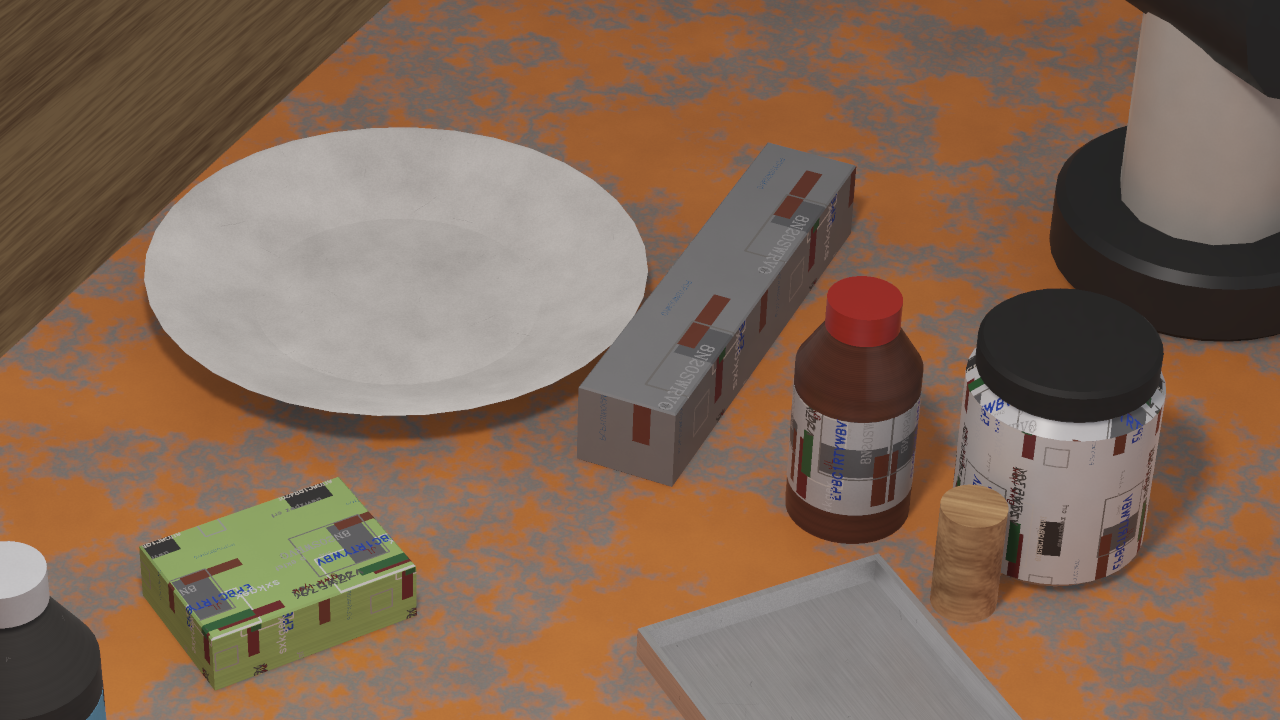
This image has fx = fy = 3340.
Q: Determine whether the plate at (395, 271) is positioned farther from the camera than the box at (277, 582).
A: yes
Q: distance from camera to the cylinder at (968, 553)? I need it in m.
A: The cylinder at (968, 553) sits about 1.30 meters away.
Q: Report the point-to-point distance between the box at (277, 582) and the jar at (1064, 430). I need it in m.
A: 0.31 meters or so.
